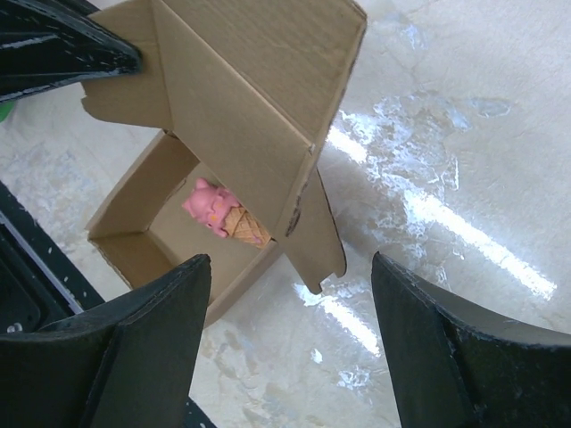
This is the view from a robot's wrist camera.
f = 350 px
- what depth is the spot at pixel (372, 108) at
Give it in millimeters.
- around 267 mm
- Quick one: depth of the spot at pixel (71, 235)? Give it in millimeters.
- around 353 mm
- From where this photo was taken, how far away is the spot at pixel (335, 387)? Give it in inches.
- around 10.4 in
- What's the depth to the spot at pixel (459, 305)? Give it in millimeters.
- around 90 mm
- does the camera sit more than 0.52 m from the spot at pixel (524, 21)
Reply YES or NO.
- NO
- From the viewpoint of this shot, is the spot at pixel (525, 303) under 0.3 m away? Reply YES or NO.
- YES
